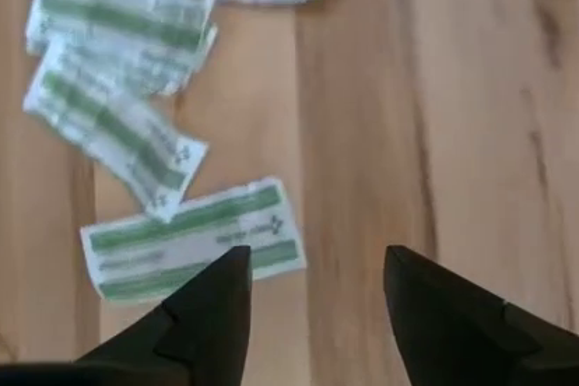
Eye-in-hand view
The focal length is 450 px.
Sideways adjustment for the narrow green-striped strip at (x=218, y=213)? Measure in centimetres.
3.3 centimetres to the left
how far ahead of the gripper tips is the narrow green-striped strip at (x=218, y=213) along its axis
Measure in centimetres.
~5.5 centimetres
